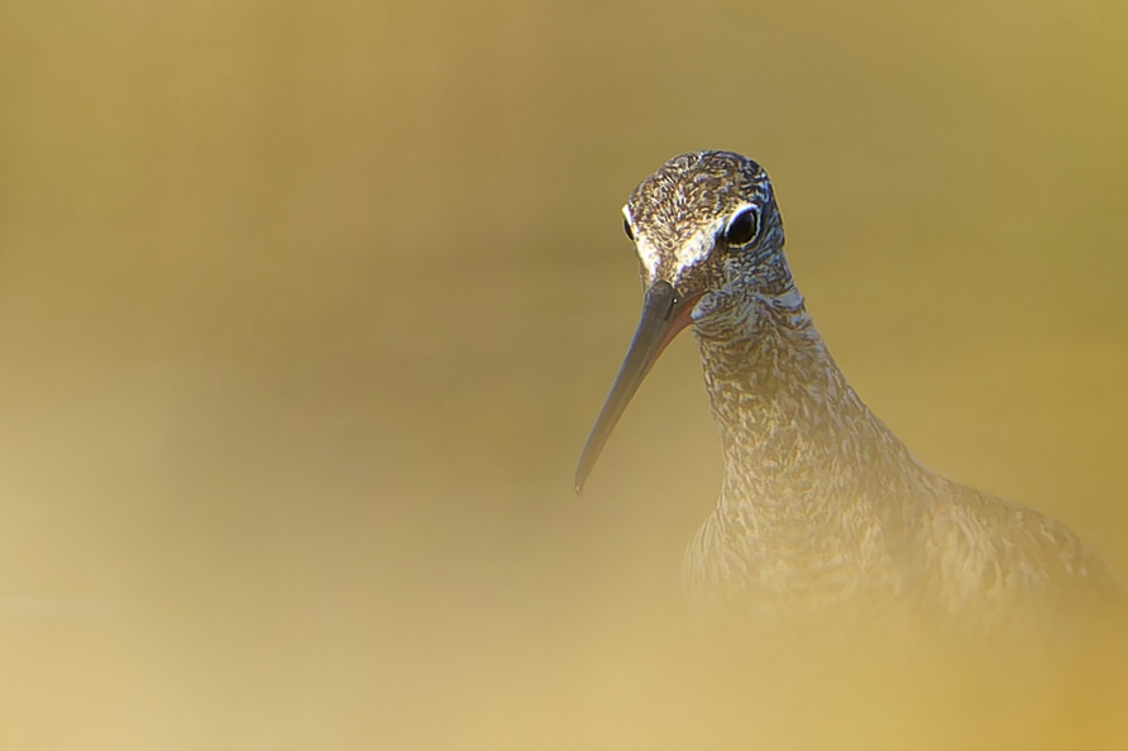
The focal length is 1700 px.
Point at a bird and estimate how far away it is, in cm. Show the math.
Location: (813, 435)
Opposite edges: (625, 206), (981, 632)
Size in pixels = √((981 − 625)² + (632 − 206)²) = 555 px
Actual size ≈ 11.5 cm
Depth = focal length × actual size / size in pixels = 1700 × 11.5 / 555 = 35.2 cm
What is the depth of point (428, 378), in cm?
44.5
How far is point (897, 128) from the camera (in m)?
0.431
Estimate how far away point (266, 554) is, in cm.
42.4
